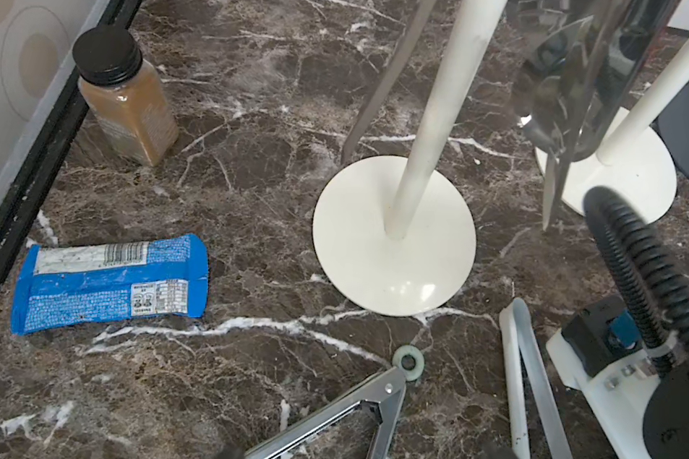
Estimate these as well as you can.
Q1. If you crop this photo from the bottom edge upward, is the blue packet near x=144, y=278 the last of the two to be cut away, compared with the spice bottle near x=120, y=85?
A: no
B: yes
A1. A

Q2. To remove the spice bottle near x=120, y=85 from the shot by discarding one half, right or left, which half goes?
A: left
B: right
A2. A

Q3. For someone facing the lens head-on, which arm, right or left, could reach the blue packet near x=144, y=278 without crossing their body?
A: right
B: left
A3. A

